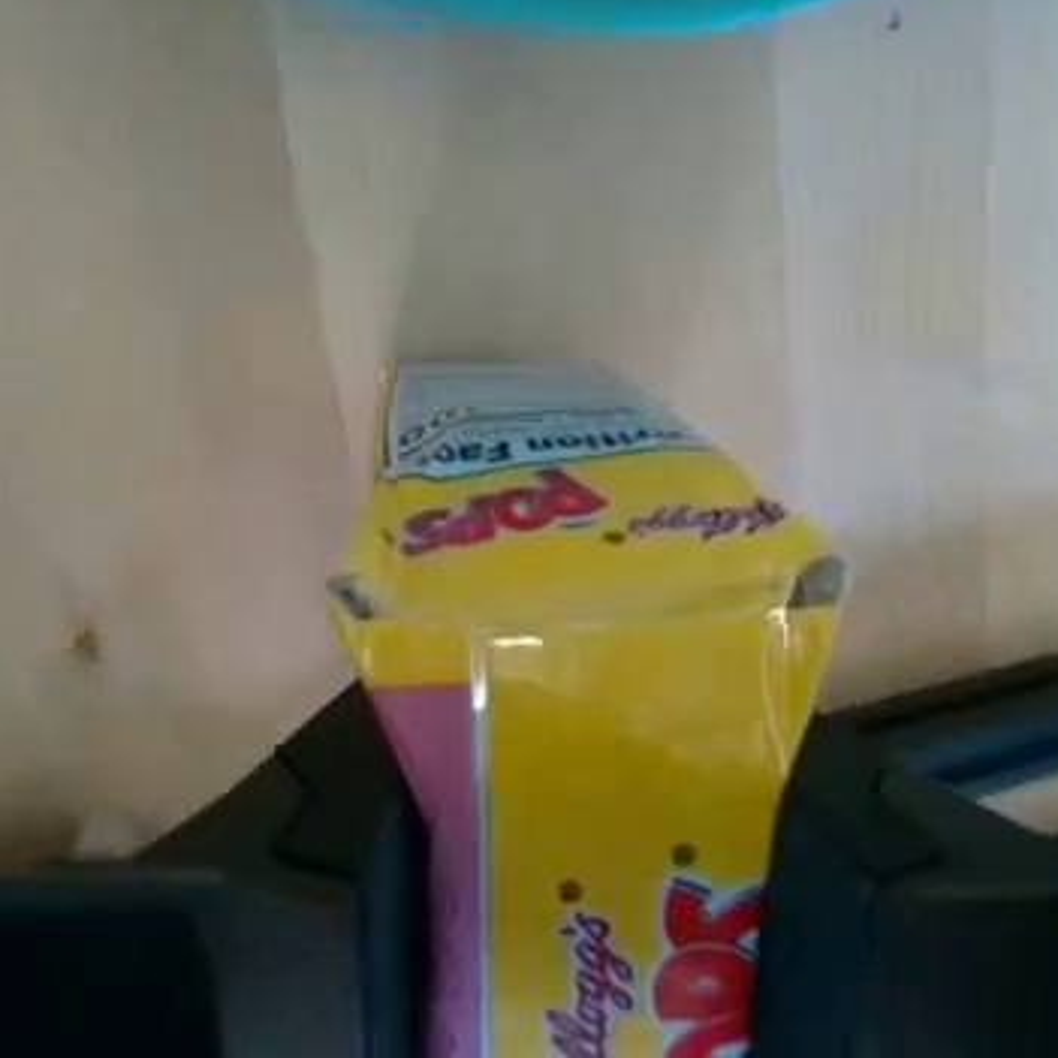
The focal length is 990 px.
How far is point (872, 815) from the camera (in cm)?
6.6
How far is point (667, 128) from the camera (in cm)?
18.7
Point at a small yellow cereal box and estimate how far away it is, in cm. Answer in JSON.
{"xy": [568, 625], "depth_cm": 6.9}
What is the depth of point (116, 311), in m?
0.177
